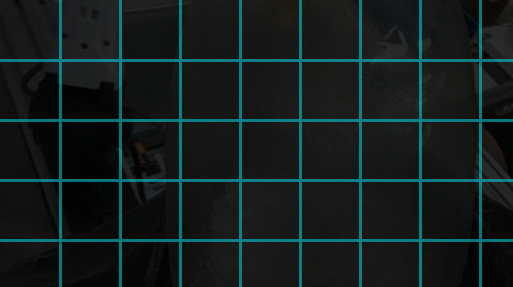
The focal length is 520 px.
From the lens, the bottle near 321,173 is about 75 millimeters away.
